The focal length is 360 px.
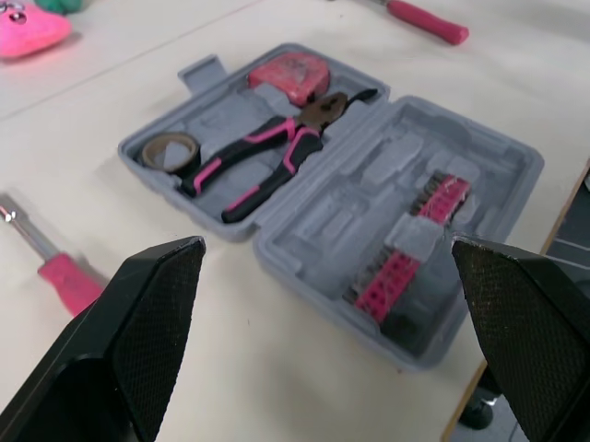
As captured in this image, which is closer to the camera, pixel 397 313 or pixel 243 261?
pixel 397 313

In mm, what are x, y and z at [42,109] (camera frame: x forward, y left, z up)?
(311, 217, 96)

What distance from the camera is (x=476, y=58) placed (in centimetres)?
37.5

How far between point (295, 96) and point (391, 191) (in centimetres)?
11.6

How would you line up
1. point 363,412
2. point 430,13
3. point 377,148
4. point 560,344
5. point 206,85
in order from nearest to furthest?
point 560,344, point 363,412, point 377,148, point 206,85, point 430,13

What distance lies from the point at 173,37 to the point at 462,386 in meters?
0.406

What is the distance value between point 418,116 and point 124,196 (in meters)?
0.233

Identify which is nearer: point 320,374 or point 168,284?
point 168,284

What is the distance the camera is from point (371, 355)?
0.193m

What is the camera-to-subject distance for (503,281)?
7.9 cm

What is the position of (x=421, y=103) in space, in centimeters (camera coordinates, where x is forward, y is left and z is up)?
(29.3, -10.2, 9.4)

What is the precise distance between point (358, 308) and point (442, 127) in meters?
0.175

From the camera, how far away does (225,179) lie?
256 millimetres

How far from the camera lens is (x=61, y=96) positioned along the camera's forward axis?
322 millimetres

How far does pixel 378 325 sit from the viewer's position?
0.185 metres

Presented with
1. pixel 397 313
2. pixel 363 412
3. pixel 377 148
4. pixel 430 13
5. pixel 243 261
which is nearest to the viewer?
pixel 363 412

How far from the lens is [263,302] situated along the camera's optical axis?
0.690 ft

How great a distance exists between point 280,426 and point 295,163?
0.529 feet

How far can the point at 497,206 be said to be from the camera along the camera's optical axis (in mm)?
241

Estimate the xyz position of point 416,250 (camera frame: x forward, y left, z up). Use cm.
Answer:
(21.4, -7.1, -1.8)

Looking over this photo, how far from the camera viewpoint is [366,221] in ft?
0.775

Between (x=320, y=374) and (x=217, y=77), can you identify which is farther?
(x=217, y=77)

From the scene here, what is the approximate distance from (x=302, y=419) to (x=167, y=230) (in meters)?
0.140
